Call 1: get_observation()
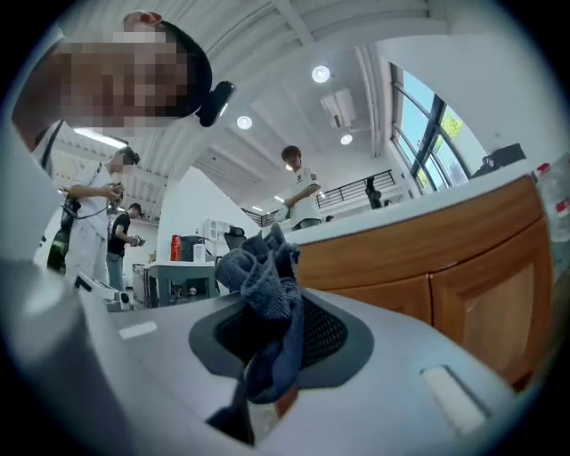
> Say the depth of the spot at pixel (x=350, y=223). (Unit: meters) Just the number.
0.19
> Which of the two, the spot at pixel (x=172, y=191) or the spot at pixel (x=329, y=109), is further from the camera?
spot at pixel (x=329, y=109)
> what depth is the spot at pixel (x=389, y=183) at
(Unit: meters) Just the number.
5.22
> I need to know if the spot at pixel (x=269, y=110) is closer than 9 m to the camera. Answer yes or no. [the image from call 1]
yes
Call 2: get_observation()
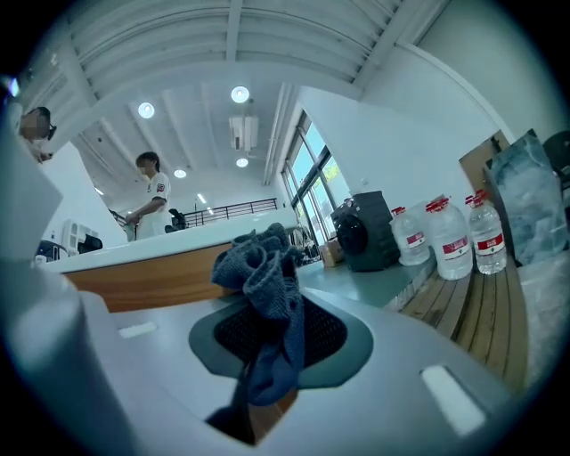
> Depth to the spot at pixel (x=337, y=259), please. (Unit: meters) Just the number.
2.40
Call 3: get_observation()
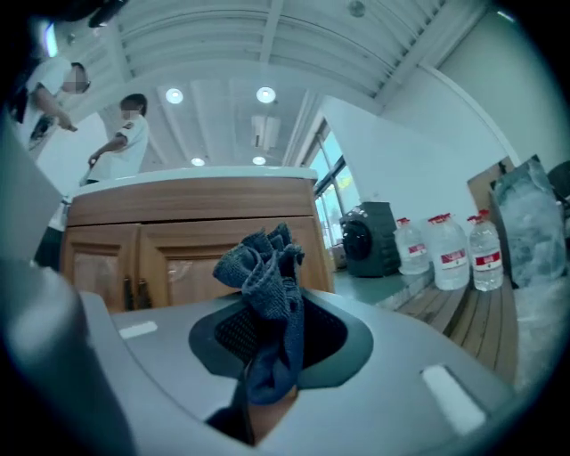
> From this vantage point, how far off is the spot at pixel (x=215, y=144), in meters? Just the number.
5.58
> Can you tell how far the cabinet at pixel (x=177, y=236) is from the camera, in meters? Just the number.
0.16
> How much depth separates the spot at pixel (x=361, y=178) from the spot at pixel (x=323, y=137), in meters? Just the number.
1.74
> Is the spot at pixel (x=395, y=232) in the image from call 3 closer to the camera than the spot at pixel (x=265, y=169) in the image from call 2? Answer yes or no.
yes
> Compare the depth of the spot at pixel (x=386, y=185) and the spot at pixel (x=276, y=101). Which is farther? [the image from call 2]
spot at pixel (x=276, y=101)
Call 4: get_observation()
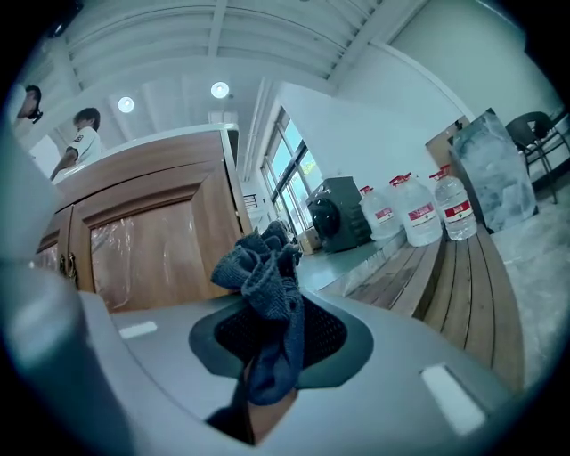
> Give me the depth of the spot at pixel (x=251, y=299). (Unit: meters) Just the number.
0.08
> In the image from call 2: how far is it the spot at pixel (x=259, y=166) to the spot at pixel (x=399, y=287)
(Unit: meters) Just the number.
7.27
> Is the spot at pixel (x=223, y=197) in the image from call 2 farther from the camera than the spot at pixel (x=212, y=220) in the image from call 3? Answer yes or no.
yes
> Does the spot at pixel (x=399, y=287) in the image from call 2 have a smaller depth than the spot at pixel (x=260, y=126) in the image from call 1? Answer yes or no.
yes
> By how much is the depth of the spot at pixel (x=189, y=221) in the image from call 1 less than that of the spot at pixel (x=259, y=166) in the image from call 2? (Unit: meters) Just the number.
3.41
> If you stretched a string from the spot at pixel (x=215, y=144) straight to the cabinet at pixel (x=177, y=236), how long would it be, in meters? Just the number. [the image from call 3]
7.42
